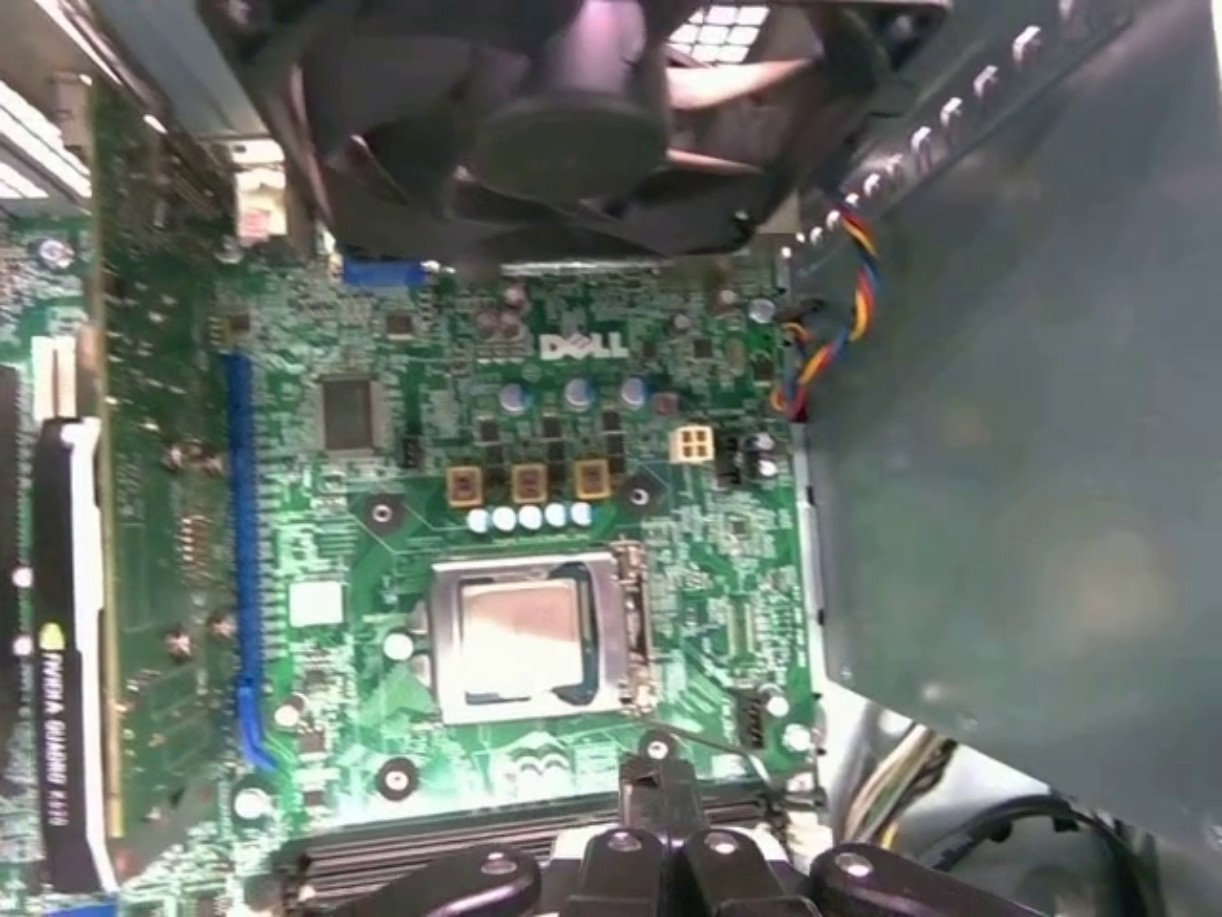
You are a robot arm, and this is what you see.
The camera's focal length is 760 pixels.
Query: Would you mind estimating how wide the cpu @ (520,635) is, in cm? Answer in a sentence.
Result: The width across the cpu @ (520,635) works out to 5.5 centimetres.
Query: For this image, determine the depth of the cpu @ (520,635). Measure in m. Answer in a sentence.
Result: The cpu @ (520,635) has a depth from the camera of 0.214 metres.
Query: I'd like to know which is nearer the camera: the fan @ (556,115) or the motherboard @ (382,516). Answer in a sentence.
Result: Comparing the fan @ (556,115) with the motherboard @ (382,516), the nearer to the camera is the fan.
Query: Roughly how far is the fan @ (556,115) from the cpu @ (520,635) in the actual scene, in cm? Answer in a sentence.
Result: Going straight from the fan @ (556,115) to the cpu @ (520,635) covers 14.2 centimetres.
